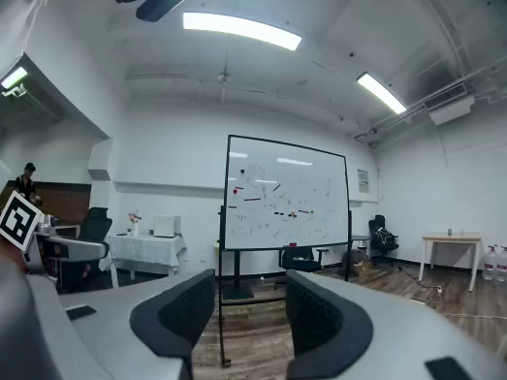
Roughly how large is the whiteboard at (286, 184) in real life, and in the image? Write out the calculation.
Real size ≈ 92.3 cm
Endpoints: (285, 247), (287, 144)
Size in pixels = √((287 - 285)² + (247 - 144)²) = 103 px
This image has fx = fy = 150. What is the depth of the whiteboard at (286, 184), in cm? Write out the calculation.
Depth = focal length · real size / size in pixels = 150 · 92.3 / 103 = 134.4 cm
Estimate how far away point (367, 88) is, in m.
1.51
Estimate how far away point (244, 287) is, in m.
2.12
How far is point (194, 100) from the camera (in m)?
2.38
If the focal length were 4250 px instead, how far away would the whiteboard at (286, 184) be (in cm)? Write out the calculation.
Depth = focal length · real size / size in pixels = 4250 · 92.3 / 103 = 3808.5 cm
